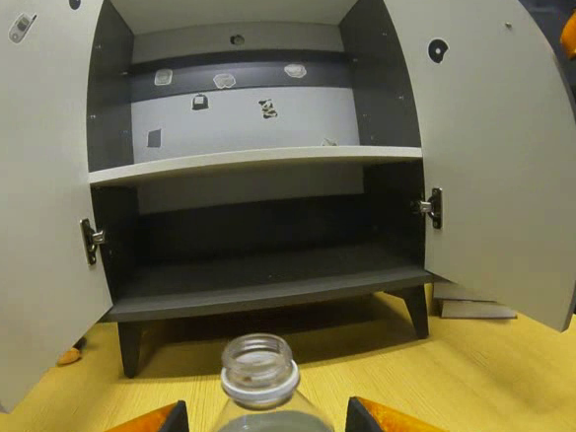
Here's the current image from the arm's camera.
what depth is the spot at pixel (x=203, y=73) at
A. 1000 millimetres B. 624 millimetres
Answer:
B
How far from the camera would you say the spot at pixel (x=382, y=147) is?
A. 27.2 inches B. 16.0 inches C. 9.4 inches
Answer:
B
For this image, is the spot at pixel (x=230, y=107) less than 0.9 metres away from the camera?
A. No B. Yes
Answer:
B
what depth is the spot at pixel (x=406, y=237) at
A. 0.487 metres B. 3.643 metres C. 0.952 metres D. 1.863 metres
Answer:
A
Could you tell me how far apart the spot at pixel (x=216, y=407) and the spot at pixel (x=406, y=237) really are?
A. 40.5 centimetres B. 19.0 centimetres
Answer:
A
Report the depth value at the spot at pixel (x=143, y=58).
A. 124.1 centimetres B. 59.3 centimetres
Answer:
B
